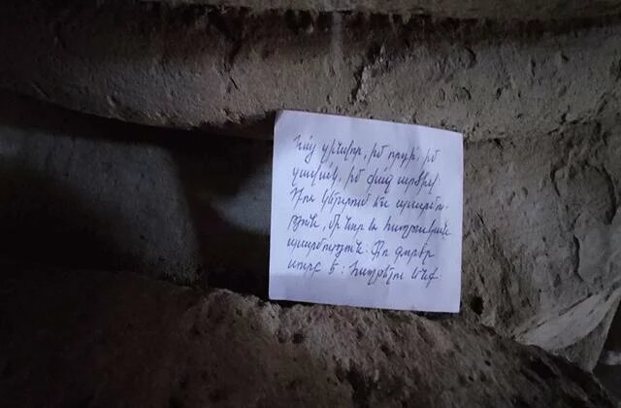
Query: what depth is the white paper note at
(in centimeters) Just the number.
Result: 42.0
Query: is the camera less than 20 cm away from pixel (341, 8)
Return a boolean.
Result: False
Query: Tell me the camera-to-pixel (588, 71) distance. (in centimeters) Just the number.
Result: 42.3
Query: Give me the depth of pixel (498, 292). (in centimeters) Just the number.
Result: 44.4
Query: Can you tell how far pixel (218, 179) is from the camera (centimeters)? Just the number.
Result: 44.4
